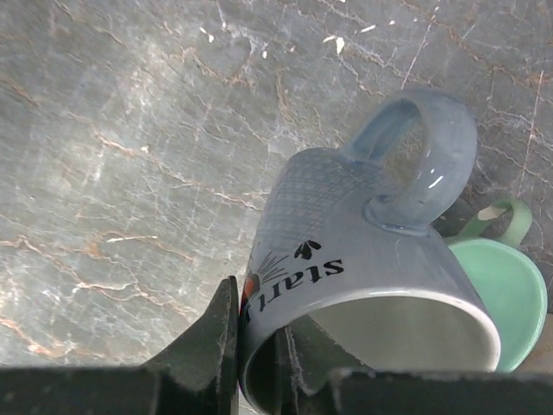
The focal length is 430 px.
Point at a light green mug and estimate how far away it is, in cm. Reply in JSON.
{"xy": [503, 274], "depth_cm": 23.9}
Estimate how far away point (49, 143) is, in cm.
26.1
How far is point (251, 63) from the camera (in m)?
0.244
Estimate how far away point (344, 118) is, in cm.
25.3
